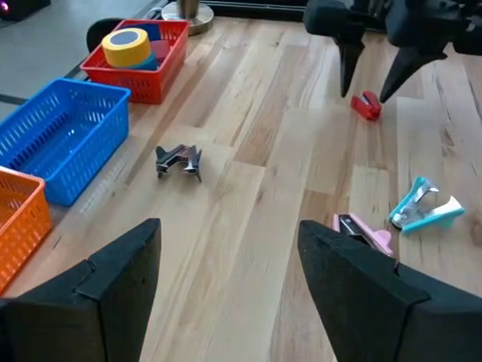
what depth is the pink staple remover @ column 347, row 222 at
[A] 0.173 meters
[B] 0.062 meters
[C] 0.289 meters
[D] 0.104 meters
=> C
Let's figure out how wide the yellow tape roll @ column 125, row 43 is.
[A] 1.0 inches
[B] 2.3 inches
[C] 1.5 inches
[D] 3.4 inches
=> B
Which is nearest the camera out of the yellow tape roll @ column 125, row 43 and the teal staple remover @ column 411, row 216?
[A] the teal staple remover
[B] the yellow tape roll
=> A
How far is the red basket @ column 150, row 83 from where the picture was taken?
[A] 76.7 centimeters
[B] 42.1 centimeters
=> B
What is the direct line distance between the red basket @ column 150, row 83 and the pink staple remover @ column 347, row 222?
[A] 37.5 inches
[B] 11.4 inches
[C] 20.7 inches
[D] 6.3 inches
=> B
